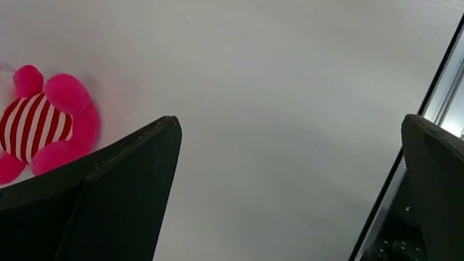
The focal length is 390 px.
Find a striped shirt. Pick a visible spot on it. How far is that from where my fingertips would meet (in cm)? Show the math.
Where the fingertips would meet: at (289, 126), depth ≈ 14.9 cm
Striped shirt: at (33, 125), depth ≈ 40.9 cm
Forward = object depth − fingertip depth = 40.9 − 14.9 = 26.0 cm
Right of the fingertips ≈ -27.0 cm
Down from the fingertips ≈ 3.2 cm
Distance = √(forward² + right² + down²) = √(26.0² + (-27.0)² + 3.2²) = 37.6 cm
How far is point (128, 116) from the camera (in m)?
0.45
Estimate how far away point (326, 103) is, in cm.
40.5
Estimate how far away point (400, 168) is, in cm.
38.3
